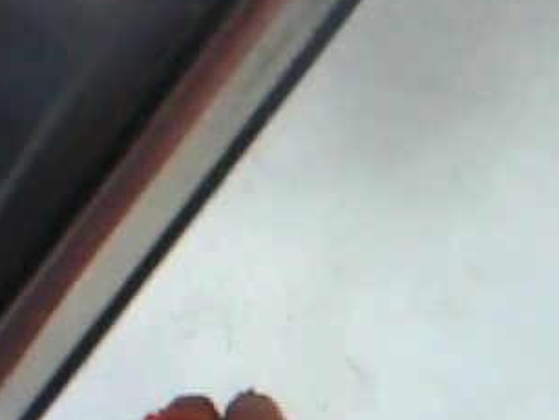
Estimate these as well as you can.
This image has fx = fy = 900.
The estimated depth of the surface at x=492, y=262 from the camera is 0.179 metres.
The distance from the surface at x=536, y=331 to the surface at x=77, y=402 is 0.091 metres.
The camera is separated from the surface at x=77, y=402 by 0.174 metres.
distance from the surface at x=536, y=50 to the surface at x=231, y=141 is roughly 0.059 metres
